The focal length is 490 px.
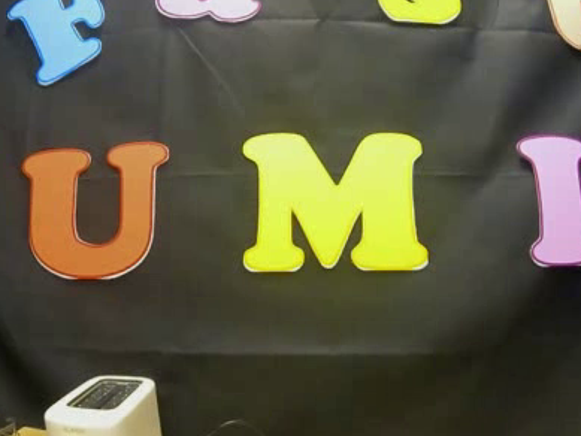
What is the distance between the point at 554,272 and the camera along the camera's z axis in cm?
80.9

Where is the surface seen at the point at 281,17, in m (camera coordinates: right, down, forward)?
(-0.013, -0.471, 0.901)

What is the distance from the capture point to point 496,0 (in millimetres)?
894

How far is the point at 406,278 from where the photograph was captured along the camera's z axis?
0.828 m

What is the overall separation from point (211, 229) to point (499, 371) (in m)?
0.615

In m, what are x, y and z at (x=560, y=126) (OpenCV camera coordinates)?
(0.549, -0.235, 0.856)

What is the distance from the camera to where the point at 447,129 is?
86.6 centimetres

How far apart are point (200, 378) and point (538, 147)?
817 millimetres

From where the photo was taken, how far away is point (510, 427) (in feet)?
2.557

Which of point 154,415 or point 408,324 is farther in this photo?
point 408,324

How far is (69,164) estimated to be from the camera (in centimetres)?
84.7

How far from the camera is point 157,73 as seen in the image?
2.908 ft

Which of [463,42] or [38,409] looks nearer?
[38,409]

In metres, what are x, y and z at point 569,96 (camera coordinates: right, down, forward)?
(0.587, -0.318, 0.865)

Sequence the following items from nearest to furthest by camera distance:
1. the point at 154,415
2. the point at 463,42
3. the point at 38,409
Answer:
the point at 154,415 → the point at 38,409 → the point at 463,42

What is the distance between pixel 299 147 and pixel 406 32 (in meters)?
0.362

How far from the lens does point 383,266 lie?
0.839 meters

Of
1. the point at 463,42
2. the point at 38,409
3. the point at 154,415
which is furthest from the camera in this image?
the point at 463,42

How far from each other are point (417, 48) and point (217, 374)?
0.808 metres

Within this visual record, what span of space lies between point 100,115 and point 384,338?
0.720m

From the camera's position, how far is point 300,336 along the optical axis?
2.669 feet

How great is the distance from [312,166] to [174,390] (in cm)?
52.7
